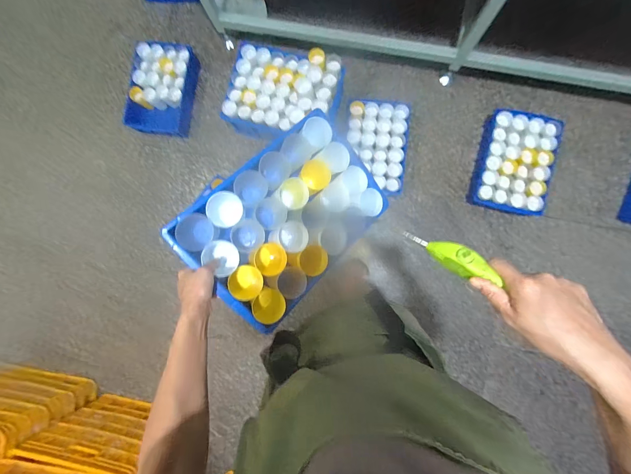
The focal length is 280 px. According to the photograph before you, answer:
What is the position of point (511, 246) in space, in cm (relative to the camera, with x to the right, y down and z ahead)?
(84.1, 3.9, 120.0)

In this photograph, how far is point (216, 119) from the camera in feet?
4.376

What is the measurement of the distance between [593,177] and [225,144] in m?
1.607

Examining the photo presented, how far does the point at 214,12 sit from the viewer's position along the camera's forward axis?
1.120m

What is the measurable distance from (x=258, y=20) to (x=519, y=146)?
1.199 m

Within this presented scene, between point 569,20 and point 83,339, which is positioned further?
point 83,339

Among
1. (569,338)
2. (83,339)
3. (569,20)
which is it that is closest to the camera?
(569,338)

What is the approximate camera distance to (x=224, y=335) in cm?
128.2

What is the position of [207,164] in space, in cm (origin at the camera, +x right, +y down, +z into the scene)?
(-51.3, -34.4, 133.8)

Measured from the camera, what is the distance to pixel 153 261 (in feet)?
4.454

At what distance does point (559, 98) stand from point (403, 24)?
73.0cm

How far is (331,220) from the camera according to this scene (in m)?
0.599

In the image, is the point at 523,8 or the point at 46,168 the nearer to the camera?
the point at 523,8

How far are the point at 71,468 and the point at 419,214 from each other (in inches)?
61.54

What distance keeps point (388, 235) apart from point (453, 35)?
0.911 m

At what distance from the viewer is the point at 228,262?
23.74 inches

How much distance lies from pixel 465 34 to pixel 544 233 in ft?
2.824

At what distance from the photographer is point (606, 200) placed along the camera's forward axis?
1.149 m

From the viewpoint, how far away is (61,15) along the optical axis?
1335 mm

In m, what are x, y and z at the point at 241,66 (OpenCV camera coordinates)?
(-0.299, -0.694, 1.140)

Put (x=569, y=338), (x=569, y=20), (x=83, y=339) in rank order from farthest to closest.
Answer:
(x=83, y=339) → (x=569, y=20) → (x=569, y=338)

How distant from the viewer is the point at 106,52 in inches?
52.75
